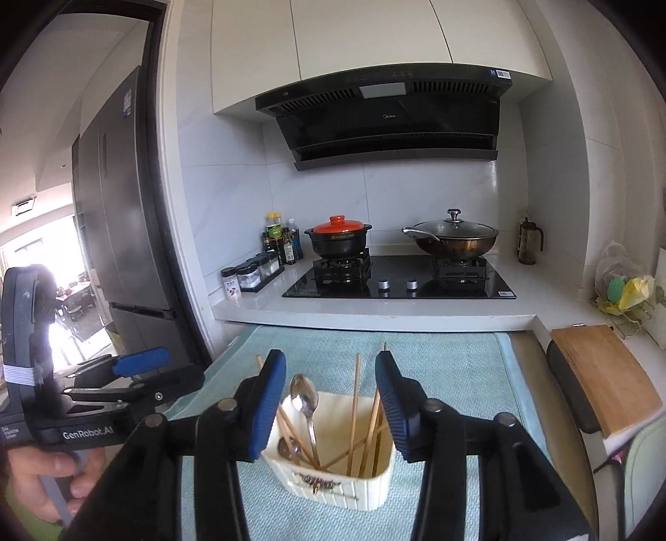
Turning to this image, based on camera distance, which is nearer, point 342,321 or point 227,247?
point 342,321

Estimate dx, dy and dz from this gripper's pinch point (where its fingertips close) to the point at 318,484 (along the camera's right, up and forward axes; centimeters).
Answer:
(-1.3, -18.0, 9.2)

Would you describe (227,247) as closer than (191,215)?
No

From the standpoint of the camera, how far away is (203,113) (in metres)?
0.66

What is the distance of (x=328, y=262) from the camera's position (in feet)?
2.94

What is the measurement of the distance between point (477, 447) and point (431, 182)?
1.07 metres

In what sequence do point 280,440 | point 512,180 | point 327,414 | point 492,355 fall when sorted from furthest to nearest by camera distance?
point 512,180 > point 492,355 > point 327,414 > point 280,440

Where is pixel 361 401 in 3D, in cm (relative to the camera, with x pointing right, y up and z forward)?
(4.2, -14.7, 30.6)

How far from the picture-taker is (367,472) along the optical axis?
0.27m

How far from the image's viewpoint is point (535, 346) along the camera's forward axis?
0.46 metres

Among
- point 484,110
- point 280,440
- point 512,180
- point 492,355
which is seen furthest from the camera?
point 512,180

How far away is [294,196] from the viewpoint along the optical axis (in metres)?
1.11

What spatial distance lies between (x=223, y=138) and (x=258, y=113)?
0.18 m

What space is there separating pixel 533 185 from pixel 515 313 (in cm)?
63.1

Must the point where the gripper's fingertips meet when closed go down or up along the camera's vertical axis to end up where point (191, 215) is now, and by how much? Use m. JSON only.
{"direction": "up", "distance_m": 0.266}

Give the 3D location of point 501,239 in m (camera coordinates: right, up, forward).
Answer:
(0.746, 0.210, 0.908)

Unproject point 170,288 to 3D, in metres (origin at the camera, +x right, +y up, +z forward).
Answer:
(-0.537, -0.002, 0.743)

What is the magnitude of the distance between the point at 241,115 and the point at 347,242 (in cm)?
67.4

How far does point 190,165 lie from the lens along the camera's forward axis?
2.177ft

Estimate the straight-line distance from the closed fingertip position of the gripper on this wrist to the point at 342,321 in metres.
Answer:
0.53

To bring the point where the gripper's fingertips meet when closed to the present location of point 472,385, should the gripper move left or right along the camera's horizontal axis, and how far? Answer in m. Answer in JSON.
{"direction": "right", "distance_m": 0.276}

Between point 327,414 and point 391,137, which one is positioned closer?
point 327,414

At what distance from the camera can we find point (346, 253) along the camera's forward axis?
835 millimetres

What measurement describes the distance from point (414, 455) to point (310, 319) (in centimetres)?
62.2

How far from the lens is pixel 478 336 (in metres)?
0.54

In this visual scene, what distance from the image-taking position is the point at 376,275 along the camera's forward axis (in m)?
0.85

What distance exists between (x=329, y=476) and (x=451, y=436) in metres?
0.21
